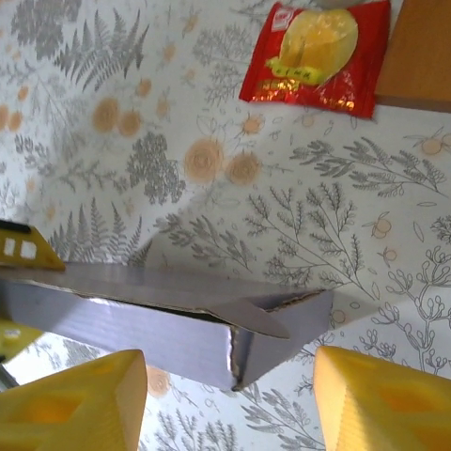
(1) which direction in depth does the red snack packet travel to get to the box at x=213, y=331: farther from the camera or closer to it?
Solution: closer
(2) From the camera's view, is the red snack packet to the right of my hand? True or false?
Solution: True
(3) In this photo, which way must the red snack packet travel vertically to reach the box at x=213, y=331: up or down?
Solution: down
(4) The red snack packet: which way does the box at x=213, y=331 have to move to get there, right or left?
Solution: right
